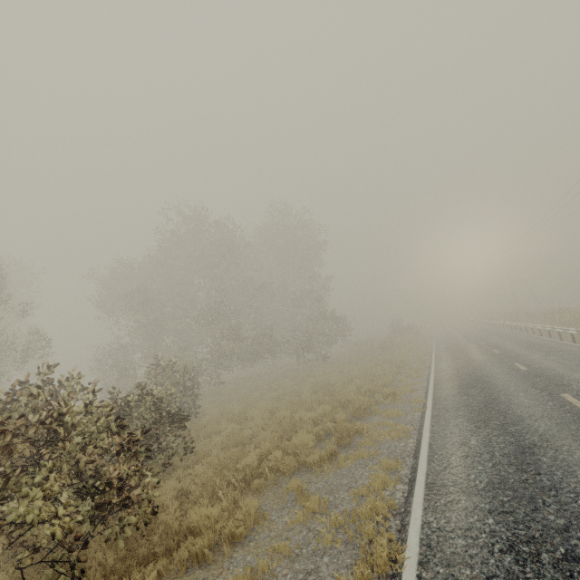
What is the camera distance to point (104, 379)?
2706 centimetres

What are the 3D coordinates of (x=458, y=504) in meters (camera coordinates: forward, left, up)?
(4.61, -2.67, -3.41)

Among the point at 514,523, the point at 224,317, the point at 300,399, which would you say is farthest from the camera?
the point at 224,317

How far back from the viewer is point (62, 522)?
13.4 feet

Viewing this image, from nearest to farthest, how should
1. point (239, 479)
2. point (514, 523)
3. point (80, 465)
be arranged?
point (514, 523) < point (80, 465) < point (239, 479)

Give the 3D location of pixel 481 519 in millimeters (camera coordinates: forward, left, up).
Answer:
(4160, -2750, -3296)

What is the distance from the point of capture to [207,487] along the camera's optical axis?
22.5 ft

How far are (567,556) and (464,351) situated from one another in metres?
19.8

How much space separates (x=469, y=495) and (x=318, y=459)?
11.4ft

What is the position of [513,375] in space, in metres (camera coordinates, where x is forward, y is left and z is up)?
(11.45, -8.82, -3.38)

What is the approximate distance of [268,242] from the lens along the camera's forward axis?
3222 cm

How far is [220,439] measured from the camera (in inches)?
416

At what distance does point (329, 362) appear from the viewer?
32.8 meters

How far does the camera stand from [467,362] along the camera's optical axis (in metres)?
16.4

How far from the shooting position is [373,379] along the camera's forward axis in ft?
55.2

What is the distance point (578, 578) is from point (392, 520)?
2.33m

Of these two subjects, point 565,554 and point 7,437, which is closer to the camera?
point 565,554

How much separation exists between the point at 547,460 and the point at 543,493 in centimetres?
113

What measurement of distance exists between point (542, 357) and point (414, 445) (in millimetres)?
10854

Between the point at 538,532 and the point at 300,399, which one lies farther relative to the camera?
the point at 300,399

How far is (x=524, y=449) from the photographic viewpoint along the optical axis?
19.0 feet

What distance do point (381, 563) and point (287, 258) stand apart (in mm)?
28878

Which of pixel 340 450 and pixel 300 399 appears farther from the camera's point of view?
pixel 300 399
